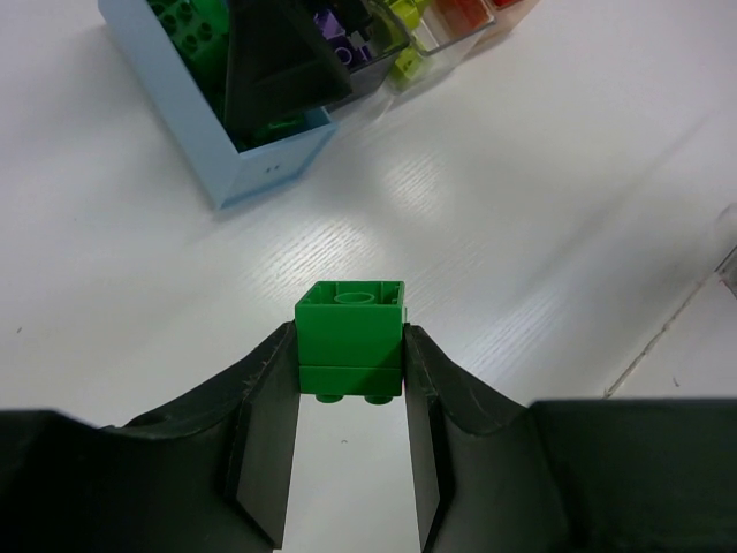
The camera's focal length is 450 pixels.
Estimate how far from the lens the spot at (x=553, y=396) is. 0.386 m
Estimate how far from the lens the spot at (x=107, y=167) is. 0.315 m
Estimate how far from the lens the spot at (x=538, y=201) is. 0.410 m
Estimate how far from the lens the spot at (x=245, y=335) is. 0.325 m
